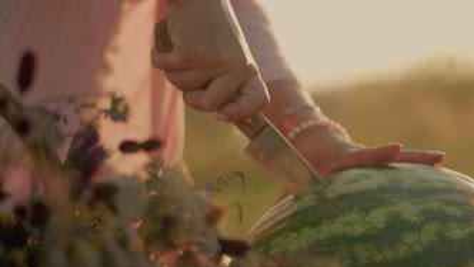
**Question:** Who's closer to the camera, the purple wildflower seen at column 26, row 70 or the knife seen at column 263, row 140? Use a full sentence.
**Answer:** Of the two, the purple wildflower seen at column 26, row 70 and the knife seen at column 263, row 140, the one nearest the camera is the purple wildflower.

**Question:** Distance from the purple wildflower seen at column 26, row 70 to the knife handle seen at column 243, row 124? Use a full sentence.
**Answer:** A straight line from the knife handle seen at column 243, row 124 to the purple wildflower seen at column 26, row 70 would be 1.1 feet long.

**Question:** width of the knife seen at column 263, row 140? Use a full sentence.
**Answer:** The knife seen at column 263, row 140 has a width of 0.1 feet.

**Question:** Compute the real length of the knife handle seen at column 243, row 124. Use a full sentence.
**Answer:** The physical length of the knife handle seen at column 243, row 124 comes to roughly 0.4 feet.

**Question:** How long is the purple wildflower seen at column 26, row 70 in actual size? Use a full sentence.
**Answer:** At its longest, the purple wildflower seen at column 26, row 70 measures roughly 0.1 feet.

**Question:** What's the depth of the knife handle seen at column 243, row 124 in this frame? Use a full sentence.
**Answer:** From the viewpoint of this photo, the knife handle seen at column 243, row 124 is 4.3 feet away.

